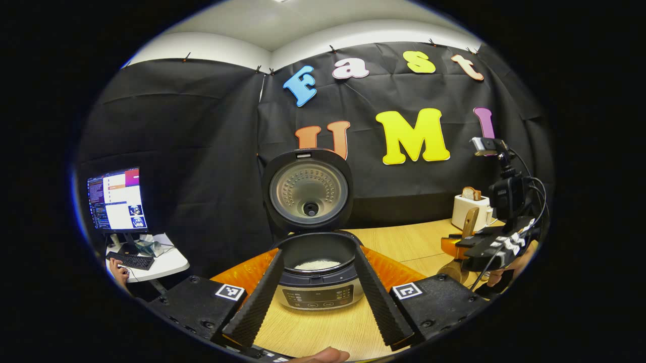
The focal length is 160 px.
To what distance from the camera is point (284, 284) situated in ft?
0.648

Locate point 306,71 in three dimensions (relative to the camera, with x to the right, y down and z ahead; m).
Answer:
(-0.099, -0.818, 0.797)

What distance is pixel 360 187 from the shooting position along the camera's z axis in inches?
29.02

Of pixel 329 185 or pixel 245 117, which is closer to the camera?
pixel 329 185

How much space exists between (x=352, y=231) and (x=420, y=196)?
1.231 ft

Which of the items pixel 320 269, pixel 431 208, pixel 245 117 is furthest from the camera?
pixel 245 117

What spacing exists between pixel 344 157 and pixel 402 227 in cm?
47.9

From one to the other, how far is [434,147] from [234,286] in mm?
789

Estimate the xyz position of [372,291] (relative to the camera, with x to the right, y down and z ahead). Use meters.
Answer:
(0.034, 0.083, 0.080)

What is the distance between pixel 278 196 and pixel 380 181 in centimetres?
49.5

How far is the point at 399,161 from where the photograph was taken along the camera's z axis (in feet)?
2.153

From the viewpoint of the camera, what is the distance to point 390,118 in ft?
2.105

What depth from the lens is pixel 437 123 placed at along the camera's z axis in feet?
1.762

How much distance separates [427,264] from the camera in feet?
1.117

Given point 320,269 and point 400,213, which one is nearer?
point 320,269

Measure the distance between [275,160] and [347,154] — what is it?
0.491 meters

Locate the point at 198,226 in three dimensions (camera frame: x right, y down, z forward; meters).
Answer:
(-0.650, 0.261, 0.624)

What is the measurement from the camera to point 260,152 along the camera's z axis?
91.4cm

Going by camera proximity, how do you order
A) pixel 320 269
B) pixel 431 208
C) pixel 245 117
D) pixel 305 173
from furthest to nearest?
pixel 245 117 → pixel 431 208 → pixel 305 173 → pixel 320 269

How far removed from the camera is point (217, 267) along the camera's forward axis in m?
0.652

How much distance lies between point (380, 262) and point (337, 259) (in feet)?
0.975

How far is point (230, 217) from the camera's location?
77.7 centimetres
